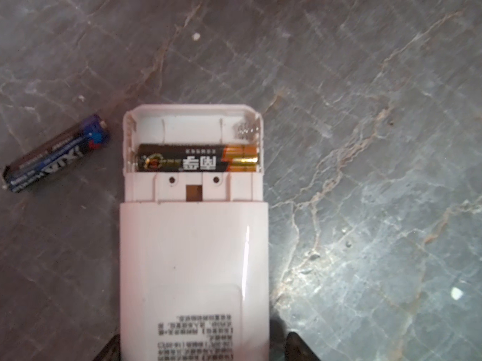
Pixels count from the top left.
Query: Scanning the image like a line of Arabic text, which would you come to first, the white remote control or the dark blue battery at <56, 154>?
(A) the dark blue battery
(B) the white remote control
Result: B
Query: After applying np.flipud to the image, which would appear higher, the dark blue battery at <56, 154> or the white remote control?
(A) the dark blue battery
(B) the white remote control
Result: B
Query: Moving the white remote control only sideways to close the gap with the dark blue battery at <56, 154>, does it go left or right?
(A) left
(B) right
Result: A
